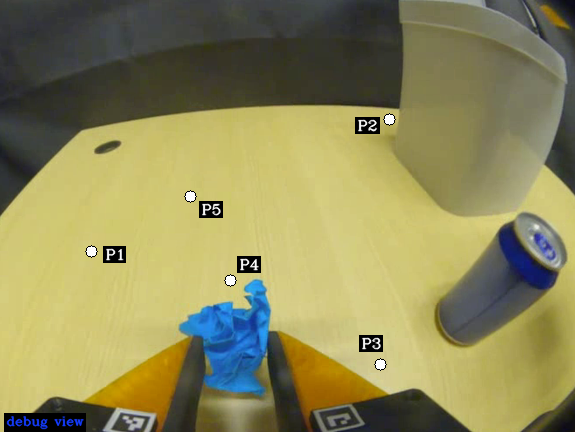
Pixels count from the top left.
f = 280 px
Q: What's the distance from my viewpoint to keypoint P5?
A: 315 mm
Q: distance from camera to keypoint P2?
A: 563 mm
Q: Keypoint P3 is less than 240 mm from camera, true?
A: yes
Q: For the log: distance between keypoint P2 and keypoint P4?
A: 533 mm
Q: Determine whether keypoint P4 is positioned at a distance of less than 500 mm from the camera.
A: yes
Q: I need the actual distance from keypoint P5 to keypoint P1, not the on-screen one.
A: 137 mm
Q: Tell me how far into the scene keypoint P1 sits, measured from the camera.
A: 235 mm
